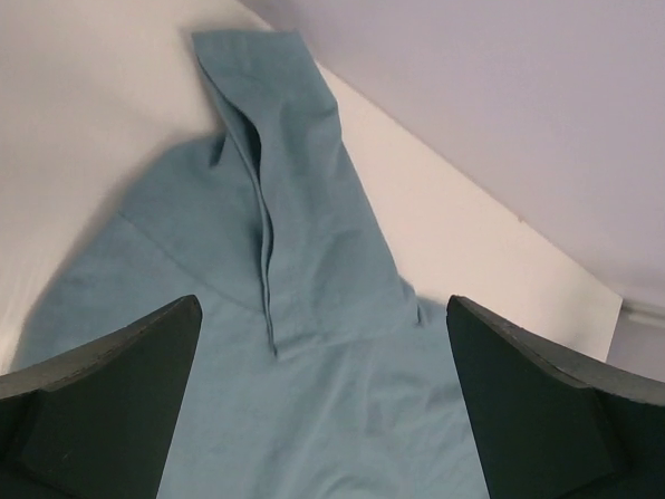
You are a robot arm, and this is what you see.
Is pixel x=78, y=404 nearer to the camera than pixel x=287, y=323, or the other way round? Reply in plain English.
I'd say pixel x=78, y=404.

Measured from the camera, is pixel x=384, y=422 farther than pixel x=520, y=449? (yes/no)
yes

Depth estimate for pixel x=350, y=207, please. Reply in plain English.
About 27.8 centimetres.

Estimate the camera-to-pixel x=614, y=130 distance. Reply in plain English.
I'd estimate 23.4 centimetres.

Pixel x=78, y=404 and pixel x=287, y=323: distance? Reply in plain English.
It's about 18.5 centimetres.

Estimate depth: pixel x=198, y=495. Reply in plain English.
Pixel x=198, y=495 sits about 23.9 centimetres away.

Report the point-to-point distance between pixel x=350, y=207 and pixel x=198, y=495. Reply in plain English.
Around 18.9 centimetres, point to point.

